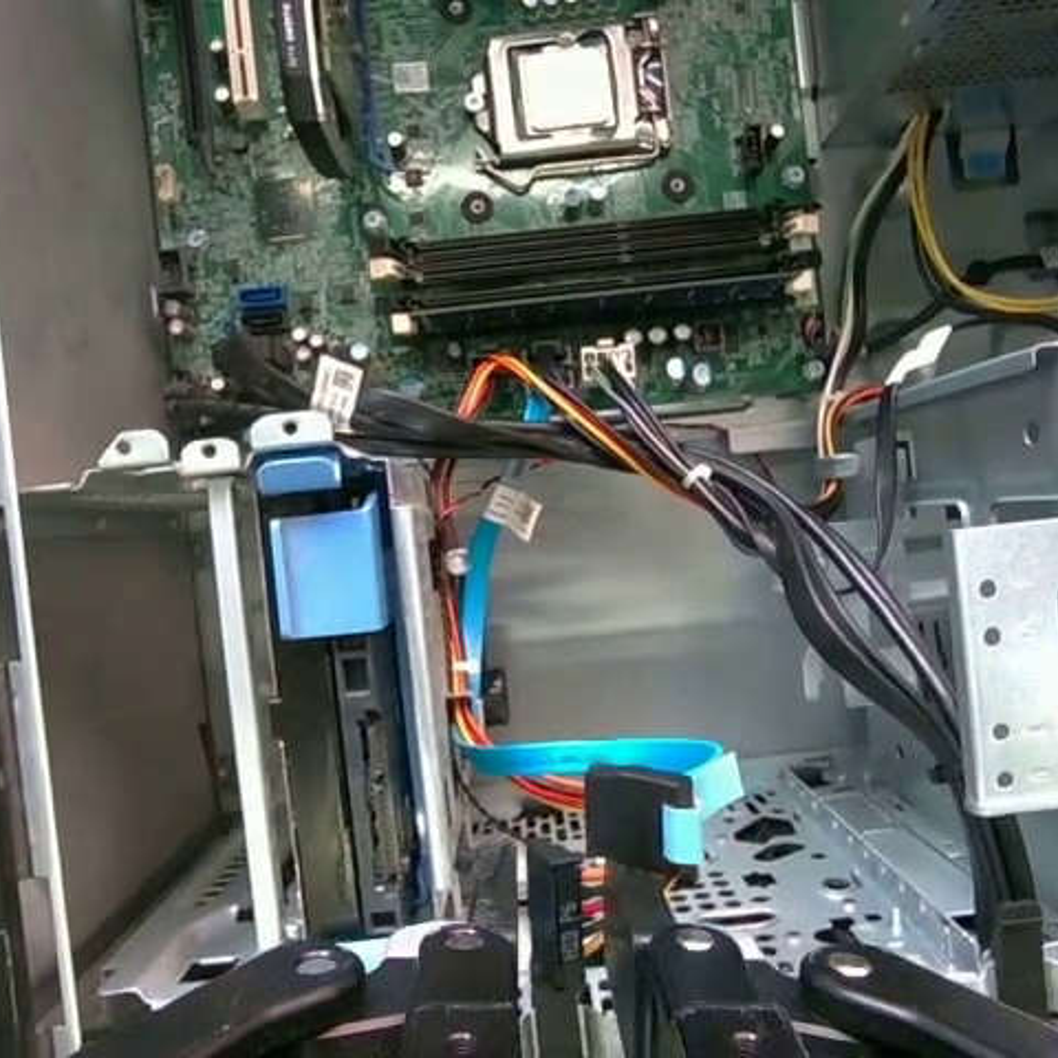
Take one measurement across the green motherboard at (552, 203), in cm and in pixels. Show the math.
Physical size ≈ 24.5 cm
Endpoints: (157, 203), (812, 203)
Apparent size = 812 − 157 = 655 px
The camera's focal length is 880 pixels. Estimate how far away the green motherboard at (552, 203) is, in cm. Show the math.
Depth = focal length × physical size ÷ apparent size = 880 × 24.5 ÷ 655 = 32.9 cm
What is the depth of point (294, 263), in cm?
32.6
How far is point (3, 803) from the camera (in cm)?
17.3
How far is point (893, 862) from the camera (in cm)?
25.5
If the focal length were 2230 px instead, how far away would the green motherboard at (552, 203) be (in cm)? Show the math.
Depth = focal length × physical size ÷ apparent size = 2230 × 24.5 ÷ 655 = 83.4 cm
